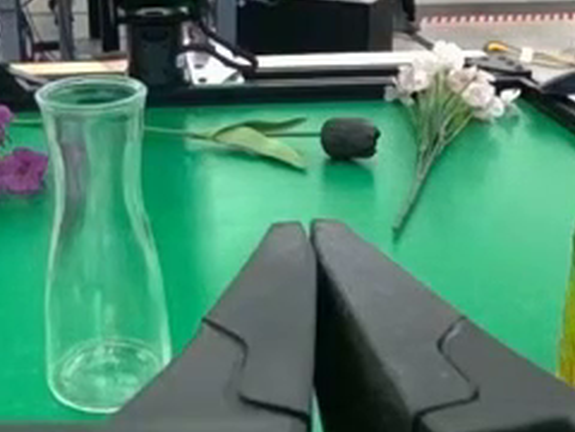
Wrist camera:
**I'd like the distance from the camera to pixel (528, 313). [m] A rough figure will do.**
0.44

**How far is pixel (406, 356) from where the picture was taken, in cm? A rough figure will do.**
7

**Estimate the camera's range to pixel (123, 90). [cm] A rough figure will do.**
33

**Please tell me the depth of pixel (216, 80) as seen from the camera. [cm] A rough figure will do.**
79

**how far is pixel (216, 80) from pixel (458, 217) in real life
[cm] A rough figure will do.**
34

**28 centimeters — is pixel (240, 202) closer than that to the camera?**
no

